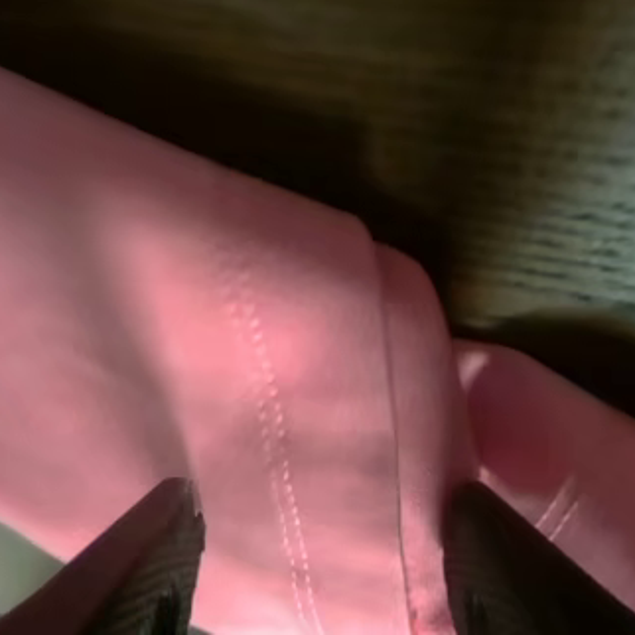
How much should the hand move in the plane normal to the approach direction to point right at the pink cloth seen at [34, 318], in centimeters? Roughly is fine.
5 centimeters to the left, 2 centimeters up
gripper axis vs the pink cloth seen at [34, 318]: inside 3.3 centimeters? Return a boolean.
false
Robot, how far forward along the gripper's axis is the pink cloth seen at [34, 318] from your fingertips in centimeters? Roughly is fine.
2 centimeters
